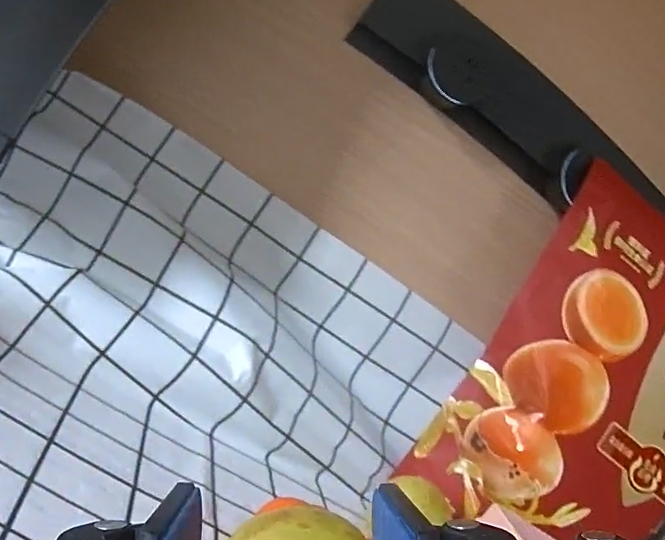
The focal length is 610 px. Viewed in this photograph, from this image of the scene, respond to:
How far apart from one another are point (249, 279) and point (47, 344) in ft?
0.58

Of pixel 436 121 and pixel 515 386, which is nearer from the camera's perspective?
pixel 515 386

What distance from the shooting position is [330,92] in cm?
49.3

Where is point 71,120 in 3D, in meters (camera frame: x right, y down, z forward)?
(-0.200, -0.122, 0.443)

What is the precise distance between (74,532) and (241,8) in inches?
18.15

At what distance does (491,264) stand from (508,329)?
7.6 cm

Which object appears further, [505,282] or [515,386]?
[505,282]

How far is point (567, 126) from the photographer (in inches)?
20.42

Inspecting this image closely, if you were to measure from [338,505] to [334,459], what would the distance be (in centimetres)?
4.0

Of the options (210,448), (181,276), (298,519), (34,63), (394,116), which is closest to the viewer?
(298,519)

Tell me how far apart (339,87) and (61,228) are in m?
0.25

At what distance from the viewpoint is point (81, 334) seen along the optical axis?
365 millimetres

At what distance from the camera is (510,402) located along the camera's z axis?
0.47 meters

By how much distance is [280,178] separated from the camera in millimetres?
495

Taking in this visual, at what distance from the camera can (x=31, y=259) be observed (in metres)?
0.37

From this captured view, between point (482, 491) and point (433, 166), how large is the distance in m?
0.27

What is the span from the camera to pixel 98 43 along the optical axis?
0.45 m

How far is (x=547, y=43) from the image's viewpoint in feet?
1.70

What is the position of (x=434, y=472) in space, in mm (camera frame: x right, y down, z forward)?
(85, 162, 476)

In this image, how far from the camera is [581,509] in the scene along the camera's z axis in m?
0.45

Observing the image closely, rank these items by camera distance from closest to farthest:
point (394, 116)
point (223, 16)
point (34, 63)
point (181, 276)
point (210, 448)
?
point (34, 63) < point (210, 448) < point (181, 276) < point (223, 16) < point (394, 116)

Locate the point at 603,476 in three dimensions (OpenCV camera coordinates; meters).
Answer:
(0.228, 0.163, 0.455)

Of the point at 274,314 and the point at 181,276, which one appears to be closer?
the point at 181,276
